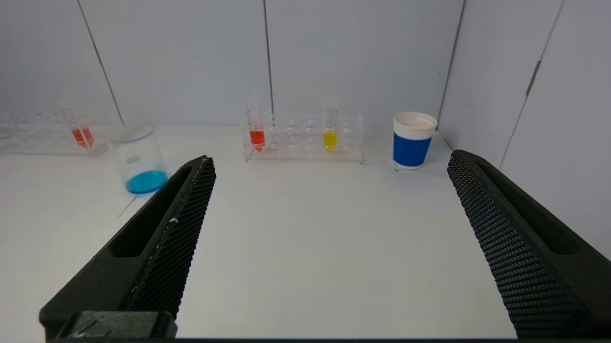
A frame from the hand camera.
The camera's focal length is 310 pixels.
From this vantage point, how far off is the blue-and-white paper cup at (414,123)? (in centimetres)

I'd say 58.7 cm.

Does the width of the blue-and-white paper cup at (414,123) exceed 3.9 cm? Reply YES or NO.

YES

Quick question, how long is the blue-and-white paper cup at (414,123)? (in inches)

Probably 4.3 in.

